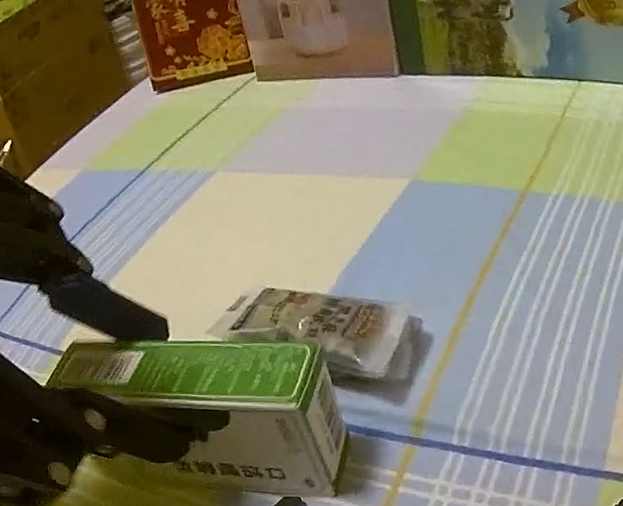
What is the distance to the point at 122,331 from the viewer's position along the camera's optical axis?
0.26 metres

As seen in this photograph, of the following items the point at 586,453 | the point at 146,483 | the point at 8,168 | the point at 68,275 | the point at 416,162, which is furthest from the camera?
the point at 8,168

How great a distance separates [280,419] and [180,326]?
0.458ft

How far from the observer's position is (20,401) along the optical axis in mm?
166

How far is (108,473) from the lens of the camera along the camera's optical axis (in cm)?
27.4

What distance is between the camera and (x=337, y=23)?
507 millimetres

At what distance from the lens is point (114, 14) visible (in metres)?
1.37

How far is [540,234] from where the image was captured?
0.32 metres

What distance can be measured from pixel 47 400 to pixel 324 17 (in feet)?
1.37

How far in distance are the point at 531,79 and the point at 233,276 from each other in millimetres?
279

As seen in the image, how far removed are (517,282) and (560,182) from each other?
0.09 m

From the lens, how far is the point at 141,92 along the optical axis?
63.7 cm

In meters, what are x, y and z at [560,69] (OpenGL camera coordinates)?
(0.181, 0.146, -0.453)

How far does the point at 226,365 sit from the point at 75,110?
1.19 m

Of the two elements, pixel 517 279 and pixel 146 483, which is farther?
pixel 517 279

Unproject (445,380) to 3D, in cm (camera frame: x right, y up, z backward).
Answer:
(5.6, -5.4, -26.4)

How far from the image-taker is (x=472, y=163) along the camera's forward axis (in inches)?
15.31

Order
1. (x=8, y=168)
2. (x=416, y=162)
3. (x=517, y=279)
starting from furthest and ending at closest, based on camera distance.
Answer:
1. (x=8, y=168)
2. (x=416, y=162)
3. (x=517, y=279)

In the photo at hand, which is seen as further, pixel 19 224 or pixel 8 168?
pixel 8 168

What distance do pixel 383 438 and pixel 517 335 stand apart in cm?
7.7

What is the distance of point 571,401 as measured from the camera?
0.24 metres

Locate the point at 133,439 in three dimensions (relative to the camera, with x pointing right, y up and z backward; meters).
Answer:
(-0.064, -0.062, -0.212)

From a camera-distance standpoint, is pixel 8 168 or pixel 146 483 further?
pixel 8 168
